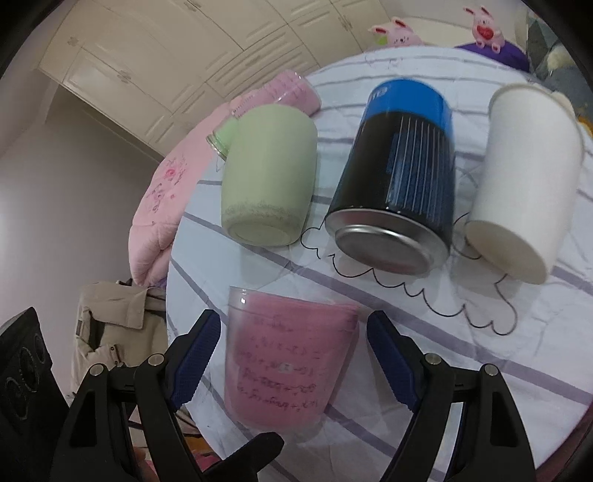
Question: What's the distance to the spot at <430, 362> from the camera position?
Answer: 0.068 m

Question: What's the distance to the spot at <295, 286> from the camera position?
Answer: 0.160 m

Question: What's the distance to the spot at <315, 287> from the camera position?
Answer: 0.149 m

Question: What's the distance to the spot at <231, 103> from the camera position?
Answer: 1.139 m

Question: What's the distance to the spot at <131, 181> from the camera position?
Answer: 2.436 m

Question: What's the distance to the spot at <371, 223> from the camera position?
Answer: 0.084 m

